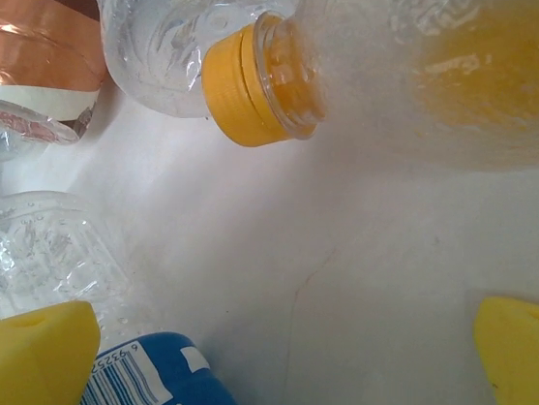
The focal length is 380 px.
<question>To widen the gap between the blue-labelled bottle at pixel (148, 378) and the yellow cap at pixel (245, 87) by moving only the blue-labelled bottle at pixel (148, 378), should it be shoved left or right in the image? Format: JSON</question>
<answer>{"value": "left"}</answer>
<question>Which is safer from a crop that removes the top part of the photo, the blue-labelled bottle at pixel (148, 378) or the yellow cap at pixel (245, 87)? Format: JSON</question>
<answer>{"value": "the blue-labelled bottle"}</answer>
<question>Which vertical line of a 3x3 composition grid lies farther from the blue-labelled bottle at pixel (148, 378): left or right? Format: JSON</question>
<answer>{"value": "right"}</answer>
